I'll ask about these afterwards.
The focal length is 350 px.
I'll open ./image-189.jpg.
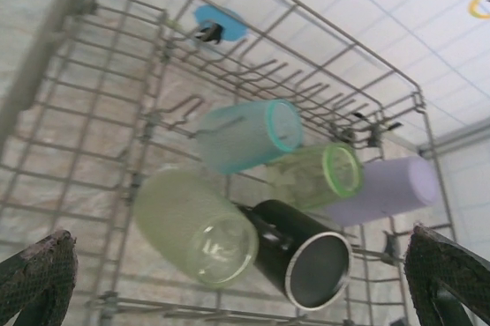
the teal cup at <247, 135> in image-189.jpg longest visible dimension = 117 mm.
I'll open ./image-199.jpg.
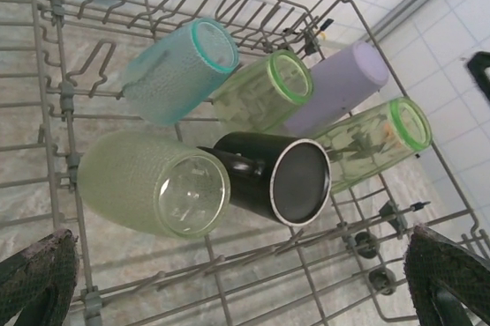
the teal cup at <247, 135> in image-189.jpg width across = 67 mm.
